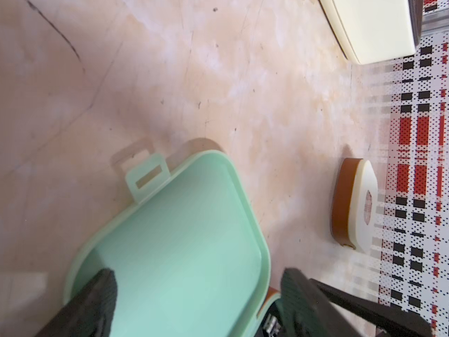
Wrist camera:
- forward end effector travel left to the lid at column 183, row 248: 1.1 in
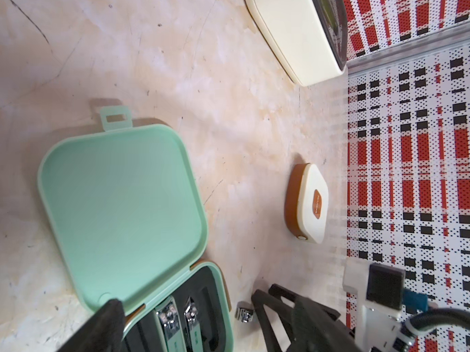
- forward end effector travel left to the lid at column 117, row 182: 2.9 in
